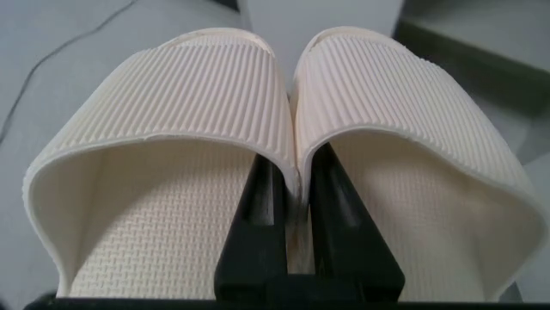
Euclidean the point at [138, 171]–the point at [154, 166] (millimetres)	11
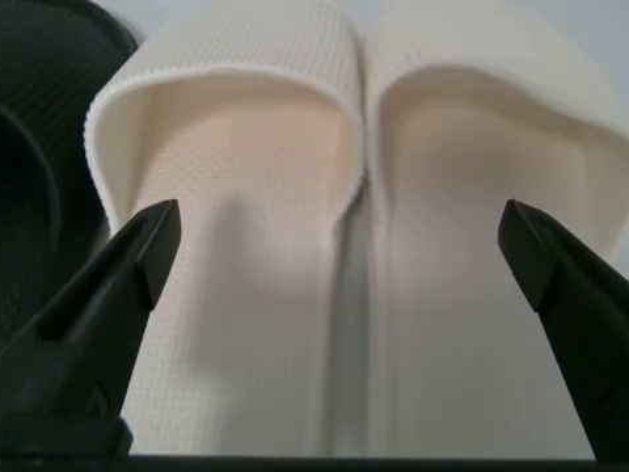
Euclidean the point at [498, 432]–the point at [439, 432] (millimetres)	23
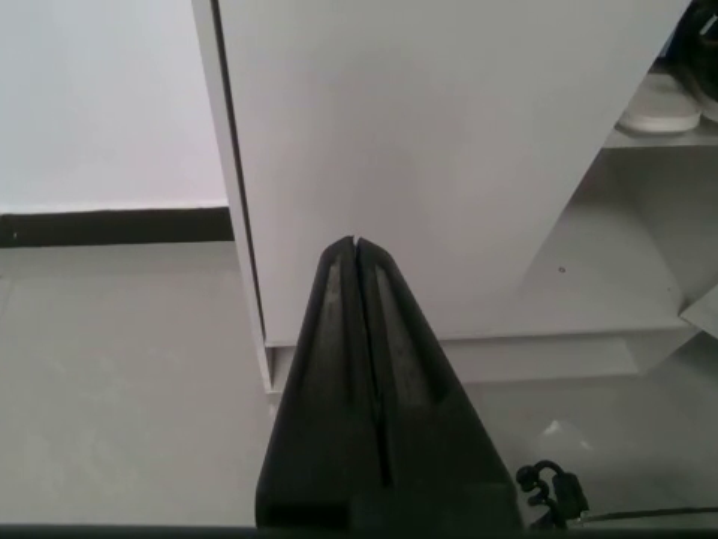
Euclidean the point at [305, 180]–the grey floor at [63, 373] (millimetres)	512
